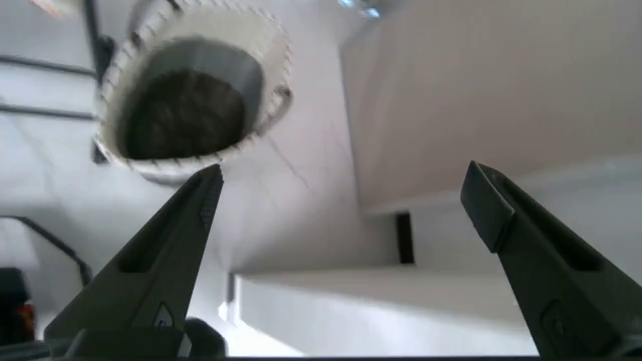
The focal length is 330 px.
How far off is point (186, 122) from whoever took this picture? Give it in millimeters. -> 1053 mm
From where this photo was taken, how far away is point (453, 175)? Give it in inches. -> 42.2 in
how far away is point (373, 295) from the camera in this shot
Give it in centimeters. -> 50.9 cm
